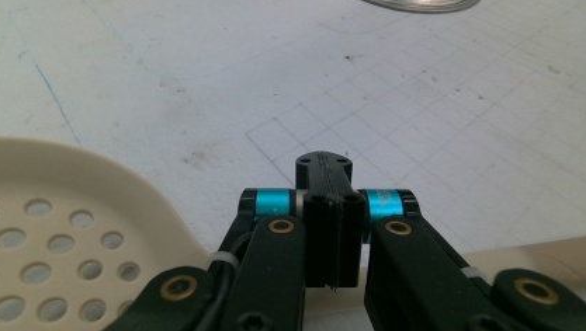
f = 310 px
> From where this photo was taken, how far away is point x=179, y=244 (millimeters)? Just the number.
96
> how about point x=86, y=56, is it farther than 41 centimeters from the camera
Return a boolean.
false
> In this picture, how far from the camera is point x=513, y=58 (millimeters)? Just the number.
225
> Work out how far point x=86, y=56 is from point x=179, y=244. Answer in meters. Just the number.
0.180
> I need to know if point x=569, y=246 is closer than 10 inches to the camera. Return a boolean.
true
